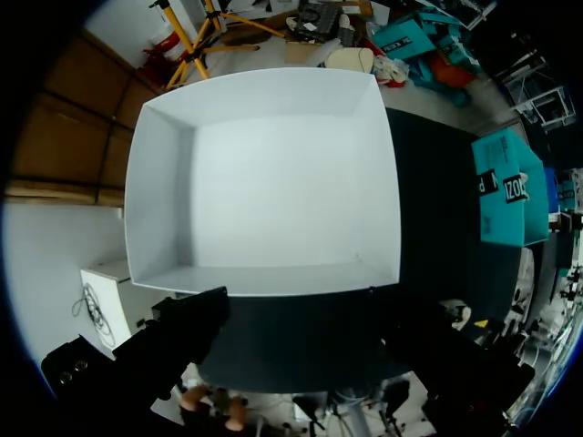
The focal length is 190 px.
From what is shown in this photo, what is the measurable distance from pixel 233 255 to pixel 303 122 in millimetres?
288

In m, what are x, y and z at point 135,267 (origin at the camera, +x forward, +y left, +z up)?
(0.209, 0.243, -0.066)

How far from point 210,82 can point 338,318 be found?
1.543 feet

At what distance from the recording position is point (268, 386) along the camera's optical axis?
34.9cm

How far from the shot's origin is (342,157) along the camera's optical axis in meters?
0.342

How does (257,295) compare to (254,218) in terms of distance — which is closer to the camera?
(257,295)

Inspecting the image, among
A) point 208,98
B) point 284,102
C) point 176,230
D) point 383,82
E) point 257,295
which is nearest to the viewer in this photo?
point 257,295

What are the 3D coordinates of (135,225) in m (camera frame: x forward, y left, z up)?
(0.216, 0.245, -0.003)

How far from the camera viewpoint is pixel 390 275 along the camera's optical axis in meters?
0.224

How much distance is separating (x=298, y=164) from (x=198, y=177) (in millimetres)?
198

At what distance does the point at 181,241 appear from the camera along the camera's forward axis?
0.340 m

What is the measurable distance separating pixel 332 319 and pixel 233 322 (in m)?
0.202

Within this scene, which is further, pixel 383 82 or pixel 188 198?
pixel 383 82

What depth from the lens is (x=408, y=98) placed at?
1.104 metres

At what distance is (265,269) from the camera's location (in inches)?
12.67

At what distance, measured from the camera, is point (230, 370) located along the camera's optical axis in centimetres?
34.7

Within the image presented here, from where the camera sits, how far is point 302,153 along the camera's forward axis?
341 mm

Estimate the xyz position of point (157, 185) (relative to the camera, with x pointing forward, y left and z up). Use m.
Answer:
(0.273, 0.249, 0.068)

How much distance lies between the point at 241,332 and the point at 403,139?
0.540 metres

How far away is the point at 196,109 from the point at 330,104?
24.4 cm

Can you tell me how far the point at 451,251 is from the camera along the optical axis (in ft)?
1.151

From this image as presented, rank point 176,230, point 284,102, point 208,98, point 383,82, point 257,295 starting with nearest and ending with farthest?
point 257,295 → point 208,98 → point 284,102 → point 176,230 → point 383,82

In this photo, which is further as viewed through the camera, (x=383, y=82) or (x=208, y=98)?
(x=383, y=82)
